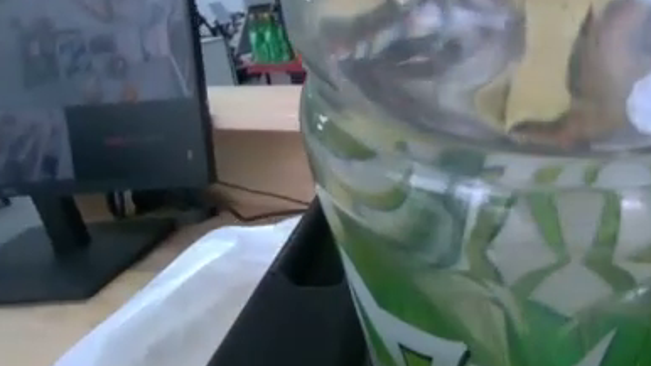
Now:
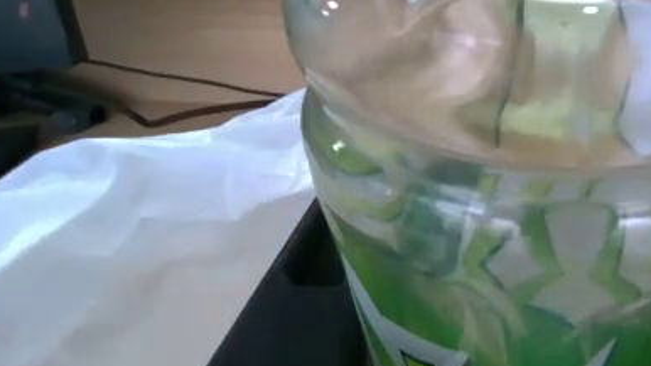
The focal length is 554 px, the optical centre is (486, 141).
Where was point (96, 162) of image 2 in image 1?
[229, 237]
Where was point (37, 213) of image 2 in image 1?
[209, 254]
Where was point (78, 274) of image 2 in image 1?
[218, 278]
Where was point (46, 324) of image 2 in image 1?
[206, 295]
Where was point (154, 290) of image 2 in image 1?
[242, 292]
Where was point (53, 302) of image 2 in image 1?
[209, 287]
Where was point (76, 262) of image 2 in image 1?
[218, 273]
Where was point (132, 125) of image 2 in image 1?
[232, 219]
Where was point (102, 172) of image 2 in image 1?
[230, 241]
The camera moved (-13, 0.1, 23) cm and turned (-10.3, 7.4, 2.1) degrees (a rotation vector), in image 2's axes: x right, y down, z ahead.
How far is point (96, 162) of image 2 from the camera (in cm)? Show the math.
Same point in image 1: (229, 237)
Lens distortion: small
Without the rotation = (229, 237) rotated by (10.3, -7.4, -2.1) degrees = (143, 151)
Parallax in x = 143 - 96 = 47 px
Pixels from centre = 143 - 486 = -343 px
Depth = (focal length × move right - pixels from centre × move ahead) / parallax = (554 × (-13) - (-343) × 23) / 47 = (-7202 - (-7889)) / 47 = 687 / 47 = 14.6 cm
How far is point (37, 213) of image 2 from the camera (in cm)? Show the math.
Same point in image 1: (209, 254)
Lens distortion: small
Without the rotation = (209, 254) rotated by (10.3, -7.4, -2.1) degrees = (123, 169)
Parallax in x = 123 - 37 = 86 px
Pixels from centre = 123 - 486 = -363 px
Depth = (focal length × move right - pixels from centre × move ahead) / parallax = (554 × (-13) - (-363) × 23) / 86 = (-7202 - (-8349)) / 86 = 1147 / 86 = 13.3 cm
